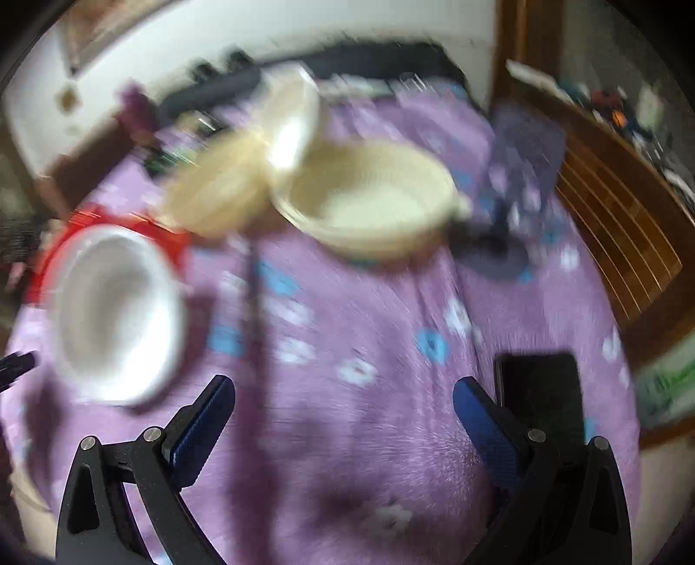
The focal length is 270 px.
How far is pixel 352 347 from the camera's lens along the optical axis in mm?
185

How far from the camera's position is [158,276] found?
16.2cm

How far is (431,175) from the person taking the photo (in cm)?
22.1

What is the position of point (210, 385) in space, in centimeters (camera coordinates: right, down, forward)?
(-5.5, 3.5, 9.7)

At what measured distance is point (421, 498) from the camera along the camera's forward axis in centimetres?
11.9

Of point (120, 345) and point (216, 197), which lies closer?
point (120, 345)

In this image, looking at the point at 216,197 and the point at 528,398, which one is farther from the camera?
the point at 216,197

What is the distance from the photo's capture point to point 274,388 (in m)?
0.171

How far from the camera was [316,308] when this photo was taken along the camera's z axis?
0.206 meters

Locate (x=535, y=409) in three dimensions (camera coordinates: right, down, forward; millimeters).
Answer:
(126, 72, 130)

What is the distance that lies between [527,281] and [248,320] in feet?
0.768

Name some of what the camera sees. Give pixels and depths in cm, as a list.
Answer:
- table (348,435): 15.0 cm

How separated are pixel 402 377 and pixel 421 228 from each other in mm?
106

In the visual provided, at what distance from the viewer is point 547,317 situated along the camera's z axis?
0.171 m

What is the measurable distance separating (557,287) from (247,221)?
1.035ft

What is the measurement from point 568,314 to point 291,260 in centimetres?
25.4

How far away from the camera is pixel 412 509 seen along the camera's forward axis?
11.6 cm

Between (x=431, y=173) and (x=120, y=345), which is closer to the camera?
(x=120, y=345)
